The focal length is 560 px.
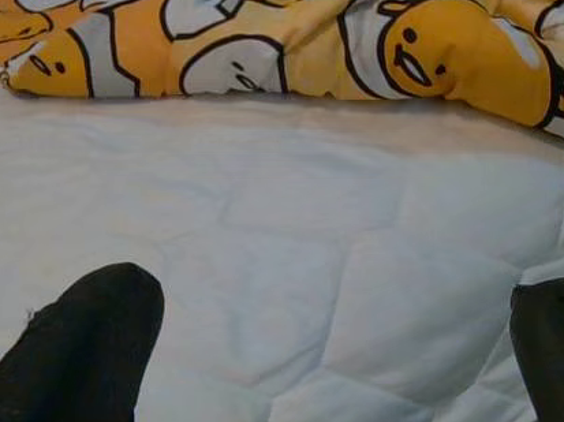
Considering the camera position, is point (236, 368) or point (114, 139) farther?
point (114, 139)

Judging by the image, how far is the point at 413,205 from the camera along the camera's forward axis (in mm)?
393

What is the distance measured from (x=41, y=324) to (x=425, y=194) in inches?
13.79

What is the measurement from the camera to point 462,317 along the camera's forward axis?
358 millimetres

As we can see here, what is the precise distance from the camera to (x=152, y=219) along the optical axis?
41.8cm

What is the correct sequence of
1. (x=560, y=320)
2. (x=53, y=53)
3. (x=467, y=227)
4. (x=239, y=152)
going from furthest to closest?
(x=53, y=53) → (x=239, y=152) → (x=467, y=227) → (x=560, y=320)

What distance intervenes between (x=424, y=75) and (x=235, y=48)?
6.11 inches

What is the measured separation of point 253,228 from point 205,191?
0.06 metres

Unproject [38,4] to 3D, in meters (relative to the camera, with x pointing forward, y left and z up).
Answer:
(0.751, 0.318, 0.269)

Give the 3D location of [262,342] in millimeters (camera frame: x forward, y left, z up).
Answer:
(338, 12, -81)

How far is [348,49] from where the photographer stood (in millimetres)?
442

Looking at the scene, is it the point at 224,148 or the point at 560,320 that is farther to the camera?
the point at 224,148

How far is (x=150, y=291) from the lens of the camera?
97 millimetres

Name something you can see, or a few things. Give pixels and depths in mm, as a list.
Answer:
- blanket [391, 21]: 425 mm

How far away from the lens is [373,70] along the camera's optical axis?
439mm

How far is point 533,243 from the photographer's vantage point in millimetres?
380

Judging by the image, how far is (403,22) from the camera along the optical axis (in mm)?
421

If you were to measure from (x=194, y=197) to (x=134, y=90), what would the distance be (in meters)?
0.17
